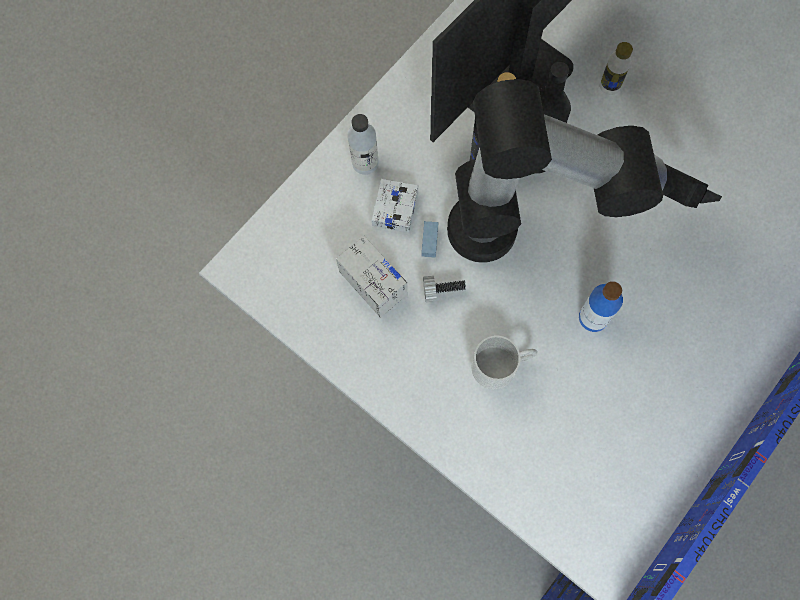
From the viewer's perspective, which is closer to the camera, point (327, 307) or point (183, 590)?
point (327, 307)

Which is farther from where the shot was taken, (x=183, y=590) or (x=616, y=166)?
(x=183, y=590)

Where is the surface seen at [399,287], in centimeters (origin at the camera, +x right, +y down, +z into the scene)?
(-0.1, -2.2, 148.8)

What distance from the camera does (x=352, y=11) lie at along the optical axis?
278.7 cm

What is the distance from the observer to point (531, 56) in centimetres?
159.6

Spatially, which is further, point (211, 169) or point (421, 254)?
point (211, 169)

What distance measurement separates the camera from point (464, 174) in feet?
4.720

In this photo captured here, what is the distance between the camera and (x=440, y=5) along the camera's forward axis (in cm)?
278.7

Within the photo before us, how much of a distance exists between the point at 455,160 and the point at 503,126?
46.3cm

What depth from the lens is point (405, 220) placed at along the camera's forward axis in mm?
1578

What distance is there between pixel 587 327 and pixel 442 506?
952mm

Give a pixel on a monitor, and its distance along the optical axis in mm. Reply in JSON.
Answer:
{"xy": [489, 52], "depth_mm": 1478}

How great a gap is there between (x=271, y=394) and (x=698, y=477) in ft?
4.262

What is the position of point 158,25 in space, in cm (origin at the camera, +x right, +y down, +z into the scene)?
(-81.0, -92.0, 278.7)

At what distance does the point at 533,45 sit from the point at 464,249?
0.405 metres

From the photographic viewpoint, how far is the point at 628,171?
4.157ft

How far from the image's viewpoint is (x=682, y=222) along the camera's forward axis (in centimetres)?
159.5

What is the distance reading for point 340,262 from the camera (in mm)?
1505
